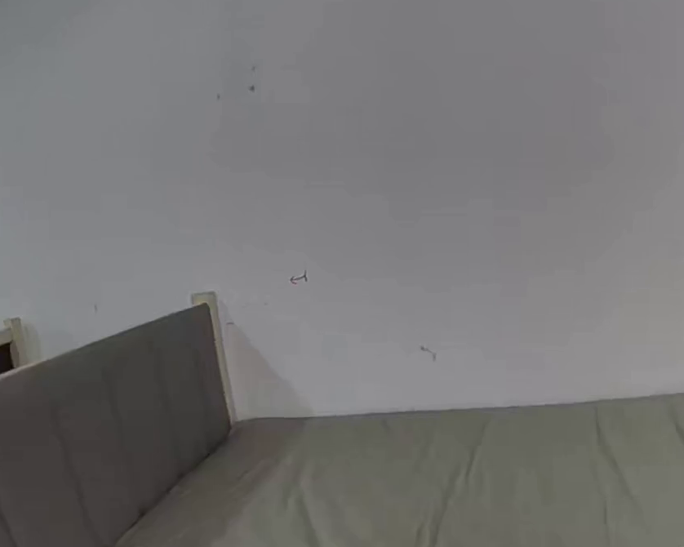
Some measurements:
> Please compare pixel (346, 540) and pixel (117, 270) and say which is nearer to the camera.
pixel (346, 540)
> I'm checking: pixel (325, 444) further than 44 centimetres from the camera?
Yep.
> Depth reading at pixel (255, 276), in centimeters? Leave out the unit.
128
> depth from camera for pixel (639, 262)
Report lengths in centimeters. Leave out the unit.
105
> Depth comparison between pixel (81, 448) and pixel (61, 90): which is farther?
pixel (61, 90)
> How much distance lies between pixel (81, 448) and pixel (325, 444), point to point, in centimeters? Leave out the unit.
57
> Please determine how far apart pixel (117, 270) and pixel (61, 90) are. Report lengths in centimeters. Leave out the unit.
68
